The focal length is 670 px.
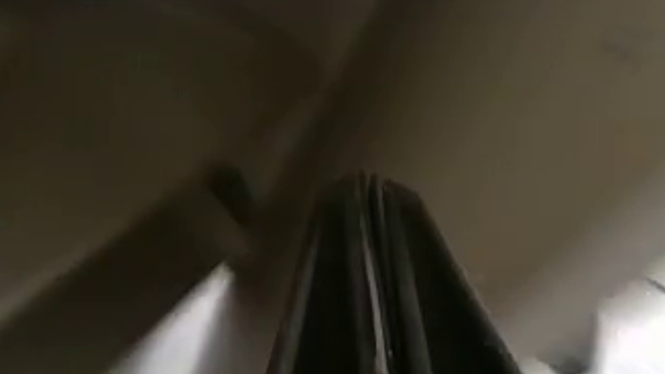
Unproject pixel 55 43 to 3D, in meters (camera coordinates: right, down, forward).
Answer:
(-0.183, -0.095, 0.441)

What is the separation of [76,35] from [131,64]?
0.133 feet

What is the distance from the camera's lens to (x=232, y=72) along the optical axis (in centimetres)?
51.0

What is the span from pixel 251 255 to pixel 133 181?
283 mm

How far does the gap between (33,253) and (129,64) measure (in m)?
0.172

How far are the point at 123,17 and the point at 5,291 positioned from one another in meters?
0.247

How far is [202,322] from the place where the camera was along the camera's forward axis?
77.0 centimetres

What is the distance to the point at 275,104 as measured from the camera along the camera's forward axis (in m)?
0.516

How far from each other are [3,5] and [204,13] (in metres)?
0.152

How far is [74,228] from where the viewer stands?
359 mm

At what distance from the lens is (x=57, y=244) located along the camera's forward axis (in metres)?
0.348

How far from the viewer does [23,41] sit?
0.430m

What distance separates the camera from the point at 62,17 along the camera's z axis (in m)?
0.462

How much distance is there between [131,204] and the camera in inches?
15.34

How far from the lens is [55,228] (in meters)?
0.352

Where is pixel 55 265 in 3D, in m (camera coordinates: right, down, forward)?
(-0.145, 0.041, 0.341)

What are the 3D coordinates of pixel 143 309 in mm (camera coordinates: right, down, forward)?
(-188, 122, 647)
